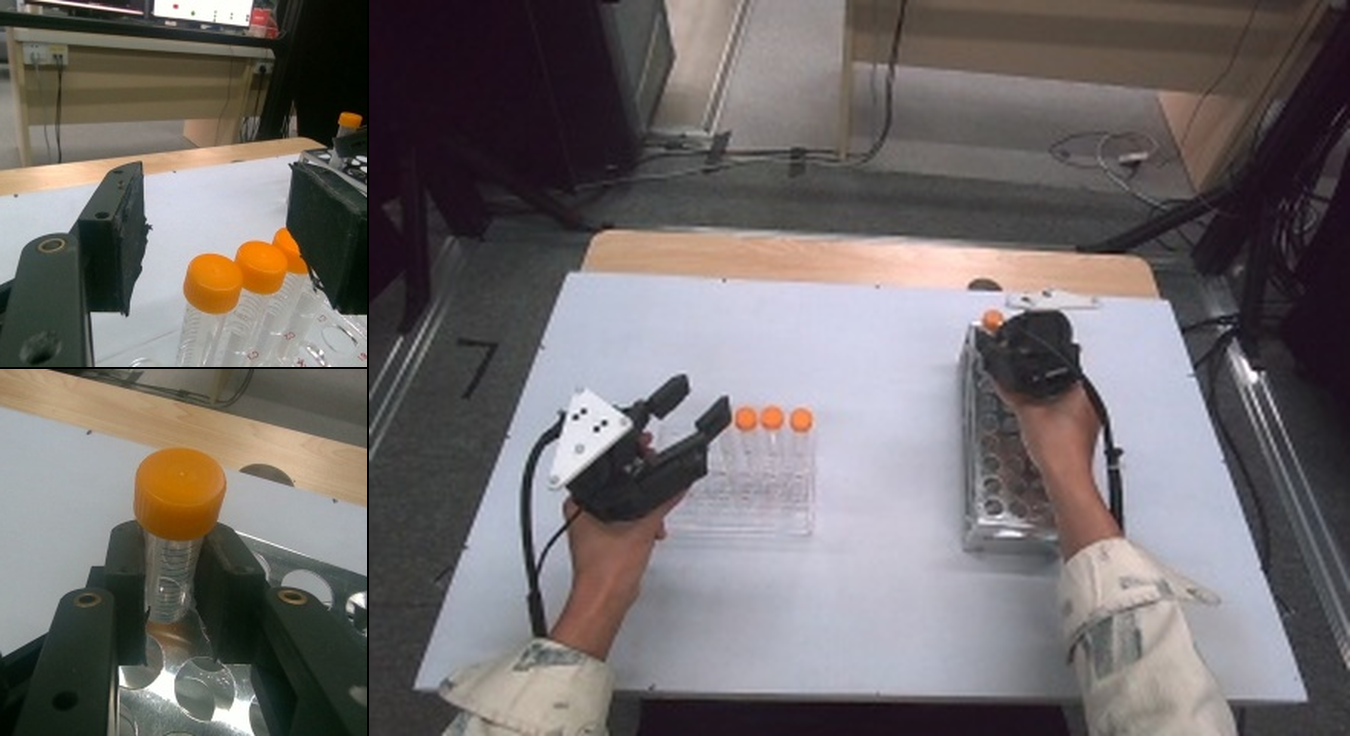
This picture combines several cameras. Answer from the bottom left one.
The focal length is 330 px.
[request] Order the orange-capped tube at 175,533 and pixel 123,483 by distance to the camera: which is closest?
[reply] the orange-capped tube at 175,533
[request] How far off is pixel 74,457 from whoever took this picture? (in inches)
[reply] 10.1 inches
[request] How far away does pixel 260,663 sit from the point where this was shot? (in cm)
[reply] 8.1 centimetres
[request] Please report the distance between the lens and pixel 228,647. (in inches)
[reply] 3.3 inches
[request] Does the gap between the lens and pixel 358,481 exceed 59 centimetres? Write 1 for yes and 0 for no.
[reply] 0
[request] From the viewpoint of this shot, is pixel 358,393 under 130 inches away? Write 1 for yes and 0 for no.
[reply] 1
